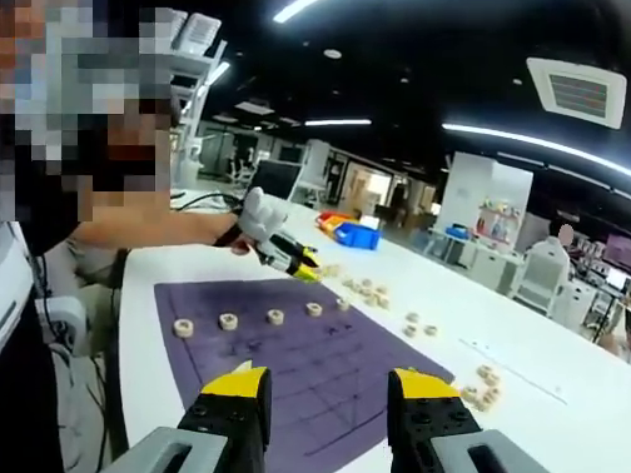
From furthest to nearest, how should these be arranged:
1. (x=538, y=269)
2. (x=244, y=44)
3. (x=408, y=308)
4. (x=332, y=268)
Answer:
(x=244, y=44) > (x=538, y=269) > (x=332, y=268) > (x=408, y=308)

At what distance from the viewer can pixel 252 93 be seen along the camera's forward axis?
468.1 cm

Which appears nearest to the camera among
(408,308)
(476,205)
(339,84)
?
(408,308)

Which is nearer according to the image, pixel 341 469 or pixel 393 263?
pixel 341 469

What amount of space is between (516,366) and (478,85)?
3064 mm

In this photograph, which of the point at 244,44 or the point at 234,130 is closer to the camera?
the point at 244,44

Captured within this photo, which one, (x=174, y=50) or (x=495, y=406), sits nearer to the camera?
(x=495, y=406)

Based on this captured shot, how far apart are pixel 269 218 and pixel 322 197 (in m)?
5.074

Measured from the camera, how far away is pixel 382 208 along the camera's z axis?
5352 mm

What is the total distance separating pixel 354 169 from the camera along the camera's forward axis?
533.4 centimetres

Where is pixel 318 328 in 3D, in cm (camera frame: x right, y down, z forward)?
(0.4, 15.1, 41.4)

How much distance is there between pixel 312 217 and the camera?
154.1 centimetres

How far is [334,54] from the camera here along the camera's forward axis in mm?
2732

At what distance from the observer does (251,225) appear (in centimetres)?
43.0

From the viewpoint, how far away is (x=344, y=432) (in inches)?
8.54

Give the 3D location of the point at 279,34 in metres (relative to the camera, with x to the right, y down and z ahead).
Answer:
(-0.470, -2.462, 2.488)

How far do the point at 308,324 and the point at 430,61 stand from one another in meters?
3.012

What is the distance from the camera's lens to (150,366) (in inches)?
9.17

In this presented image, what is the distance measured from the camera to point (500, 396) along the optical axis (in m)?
0.284

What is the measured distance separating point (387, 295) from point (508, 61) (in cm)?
251.6

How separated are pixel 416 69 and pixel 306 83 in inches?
77.67

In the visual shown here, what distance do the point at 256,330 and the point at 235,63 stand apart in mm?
4414

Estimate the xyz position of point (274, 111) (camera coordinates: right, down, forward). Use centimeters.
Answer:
(-88.3, -264.1, 510.3)
